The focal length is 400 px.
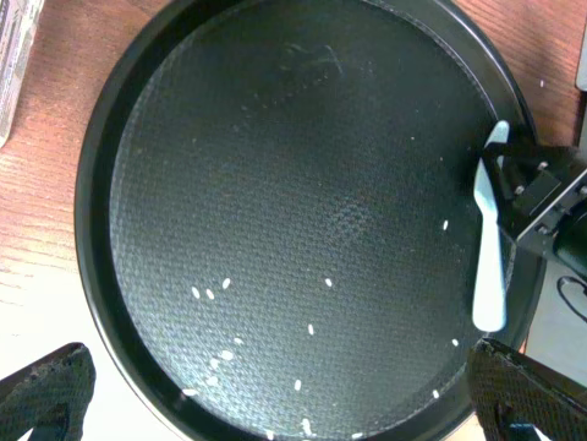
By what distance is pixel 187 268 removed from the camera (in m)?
0.249

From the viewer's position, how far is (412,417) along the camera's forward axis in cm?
30.7

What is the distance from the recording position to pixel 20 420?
68 millimetres

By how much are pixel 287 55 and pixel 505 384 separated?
24.7 cm

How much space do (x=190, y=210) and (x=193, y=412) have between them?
0.126m

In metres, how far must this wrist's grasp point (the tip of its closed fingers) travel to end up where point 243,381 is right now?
0.184

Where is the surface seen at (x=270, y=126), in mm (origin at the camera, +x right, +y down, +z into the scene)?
(-16, -64, 270)

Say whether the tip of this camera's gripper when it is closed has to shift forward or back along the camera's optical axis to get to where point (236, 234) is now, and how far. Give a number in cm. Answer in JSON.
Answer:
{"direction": "forward", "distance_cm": 16.6}

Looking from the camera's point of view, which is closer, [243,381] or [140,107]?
[140,107]

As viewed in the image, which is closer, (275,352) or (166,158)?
(166,158)

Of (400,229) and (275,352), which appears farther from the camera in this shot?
(400,229)

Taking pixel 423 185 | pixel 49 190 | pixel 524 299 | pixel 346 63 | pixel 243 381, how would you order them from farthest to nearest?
pixel 524 299, pixel 423 185, pixel 346 63, pixel 243 381, pixel 49 190

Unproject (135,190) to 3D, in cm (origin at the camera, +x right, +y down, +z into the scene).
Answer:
(-9.6, -1.8, 23.8)

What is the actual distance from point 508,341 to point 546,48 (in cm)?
26.8

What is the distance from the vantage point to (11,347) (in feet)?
0.710

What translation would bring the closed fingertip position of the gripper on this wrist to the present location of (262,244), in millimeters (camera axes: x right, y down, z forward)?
(-17, -18, 172)

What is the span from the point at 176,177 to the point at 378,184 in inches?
5.79

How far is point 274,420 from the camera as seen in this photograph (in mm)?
268

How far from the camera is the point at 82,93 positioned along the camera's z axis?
0.230 m

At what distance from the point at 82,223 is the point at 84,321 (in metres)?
0.060

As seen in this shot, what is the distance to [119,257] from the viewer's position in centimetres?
23.4

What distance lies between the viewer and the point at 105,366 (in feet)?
0.768

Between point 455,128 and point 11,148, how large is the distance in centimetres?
31.3

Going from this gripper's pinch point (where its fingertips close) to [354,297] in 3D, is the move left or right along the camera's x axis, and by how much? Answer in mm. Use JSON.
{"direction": "right", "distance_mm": 48}

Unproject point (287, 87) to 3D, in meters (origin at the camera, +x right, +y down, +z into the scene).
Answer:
(-0.004, -0.092, 0.275)

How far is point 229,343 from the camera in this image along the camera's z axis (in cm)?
25.8

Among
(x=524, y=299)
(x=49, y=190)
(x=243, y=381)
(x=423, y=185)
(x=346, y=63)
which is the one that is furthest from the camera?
(x=524, y=299)
